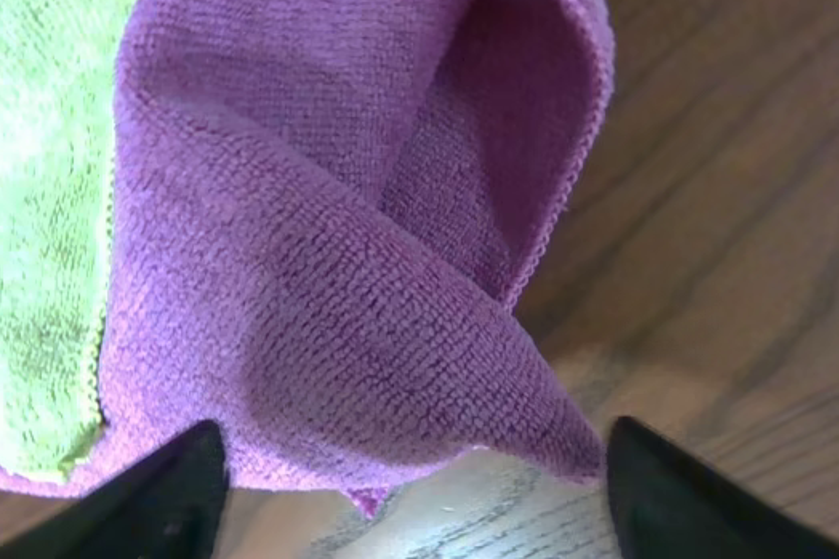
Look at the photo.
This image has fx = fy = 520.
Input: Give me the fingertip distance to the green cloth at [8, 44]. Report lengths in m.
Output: roughly 0.145 m
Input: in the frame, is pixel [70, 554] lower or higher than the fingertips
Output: lower
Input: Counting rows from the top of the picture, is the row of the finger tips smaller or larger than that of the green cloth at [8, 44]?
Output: larger
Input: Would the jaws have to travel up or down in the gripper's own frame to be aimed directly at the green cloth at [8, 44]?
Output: up
